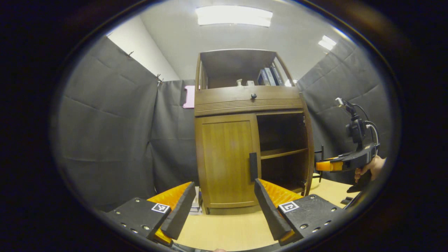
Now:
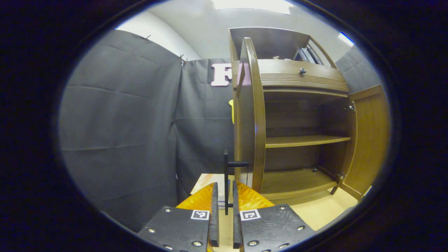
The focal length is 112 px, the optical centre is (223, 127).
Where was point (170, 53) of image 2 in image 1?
[149, 73]
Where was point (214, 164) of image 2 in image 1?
[188, 179]
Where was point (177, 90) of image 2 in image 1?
[153, 111]
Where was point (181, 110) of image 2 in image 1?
[156, 130]
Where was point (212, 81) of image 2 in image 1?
[184, 103]
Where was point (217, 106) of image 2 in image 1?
[188, 127]
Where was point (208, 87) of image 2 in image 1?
[180, 109]
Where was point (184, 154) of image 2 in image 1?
[160, 171]
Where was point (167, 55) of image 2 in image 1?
[145, 76]
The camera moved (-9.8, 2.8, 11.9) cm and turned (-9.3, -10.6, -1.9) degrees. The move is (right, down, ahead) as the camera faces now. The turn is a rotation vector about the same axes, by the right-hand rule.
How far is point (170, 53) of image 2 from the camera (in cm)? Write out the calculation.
Match in image 1: (149, 73)
Lens distortion: too large to triangulate
Depth by eye ≈ 100.9 cm
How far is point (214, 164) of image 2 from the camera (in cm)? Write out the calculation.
Match in image 1: (188, 179)
Lens distortion: too large to triangulate
Depth by eye ≈ 104.4 cm
